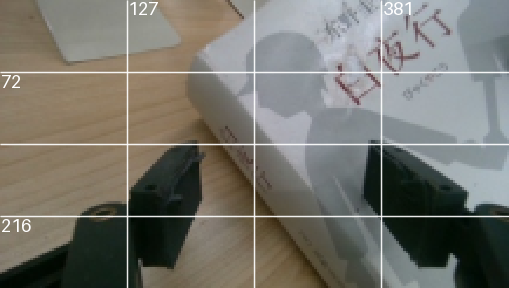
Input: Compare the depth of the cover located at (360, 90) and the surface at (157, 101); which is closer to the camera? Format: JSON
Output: {"estimate": "cover located at (360, 90)"}
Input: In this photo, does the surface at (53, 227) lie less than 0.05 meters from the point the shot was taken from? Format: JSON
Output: {"estimate": false}
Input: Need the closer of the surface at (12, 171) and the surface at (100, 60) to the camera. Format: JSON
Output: {"estimate": "surface at (12, 171)"}
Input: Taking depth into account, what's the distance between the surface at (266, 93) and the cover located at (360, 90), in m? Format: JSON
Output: {"estimate_m": 0.051}
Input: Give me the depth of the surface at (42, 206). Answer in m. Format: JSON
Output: {"estimate_m": 0.120}
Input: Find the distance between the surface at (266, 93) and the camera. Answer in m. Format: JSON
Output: {"estimate_m": 0.117}
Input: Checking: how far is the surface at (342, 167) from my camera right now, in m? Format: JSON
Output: {"estimate_m": 0.108}
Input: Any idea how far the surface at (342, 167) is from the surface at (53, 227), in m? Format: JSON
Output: {"estimate_m": 0.131}
